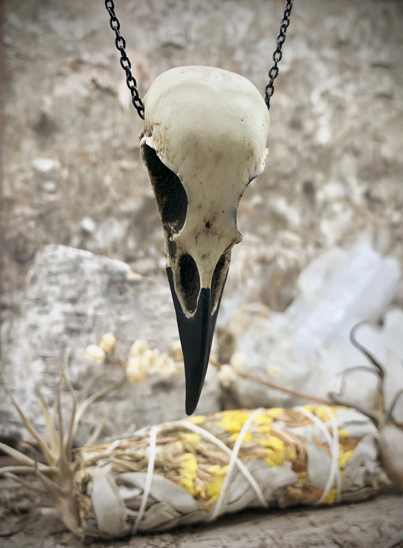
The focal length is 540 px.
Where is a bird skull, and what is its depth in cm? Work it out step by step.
Position in the image: (200, 190)
Edges: (192, 412), (206, 67)
Apparent size = √((206 − 192)² + (412 − 67)²) = 345 px
True size ≈ 6.7 cm
Distance = focal length × true size / apparent size = 540 × 6.7 / 345 = 10.5 cm
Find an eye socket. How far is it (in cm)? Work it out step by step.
Position in the image: (166, 196)
Edges: (146, 144), (174, 257)
Apparent size = √((174 − 146)² + (257 − 144)²) = 116 px
True size ≈ 2.6 cm
Distance = focal length × true size / apparent size = 540 × 2.6 / 116 = 12.1 cm
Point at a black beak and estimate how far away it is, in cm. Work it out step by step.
Position in the image: (195, 340)
Edges: (171, 268), (190, 414)
Apparent size = √((190 − 171)² + (414 − 268)²) = 147 px
True size ≈ 3.1 cm
Distance = focal length × true size / apparent size = 540 × 3.1 / 147 = 11.4 cm
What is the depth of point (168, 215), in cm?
12.1
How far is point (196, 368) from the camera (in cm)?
11.4
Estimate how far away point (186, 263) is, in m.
0.120
